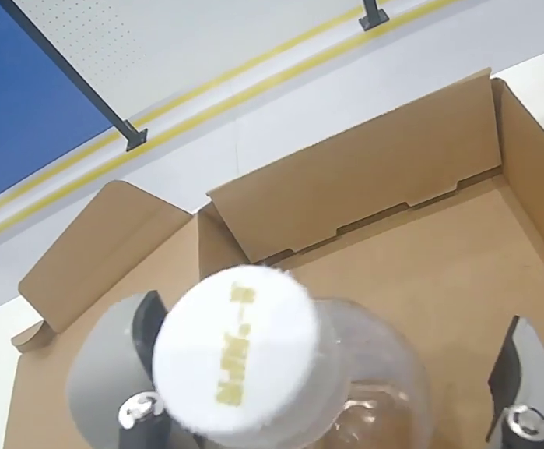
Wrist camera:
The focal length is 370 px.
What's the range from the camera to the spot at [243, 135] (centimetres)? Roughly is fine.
194 centimetres, roughly.
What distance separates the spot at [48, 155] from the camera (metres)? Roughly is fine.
2.48 metres or so.
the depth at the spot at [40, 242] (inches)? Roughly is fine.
It's 89 inches away.
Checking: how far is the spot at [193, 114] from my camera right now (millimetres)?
2237 millimetres.
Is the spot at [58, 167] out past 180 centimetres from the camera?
Yes.
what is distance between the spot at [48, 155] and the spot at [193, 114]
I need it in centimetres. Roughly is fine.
About 94 centimetres.
